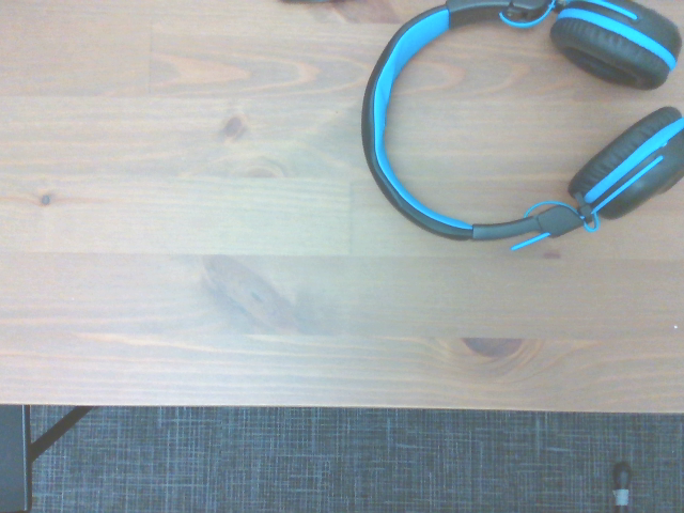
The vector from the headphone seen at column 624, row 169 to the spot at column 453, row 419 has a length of 0.86 m.
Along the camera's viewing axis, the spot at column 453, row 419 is 1.11 m out.
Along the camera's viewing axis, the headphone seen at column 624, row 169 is 0.32 m out.
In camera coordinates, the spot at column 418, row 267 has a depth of 0.37 m.
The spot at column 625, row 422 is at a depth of 1.11 m.
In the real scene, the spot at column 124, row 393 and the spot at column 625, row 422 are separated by 0.97 m, point to point.
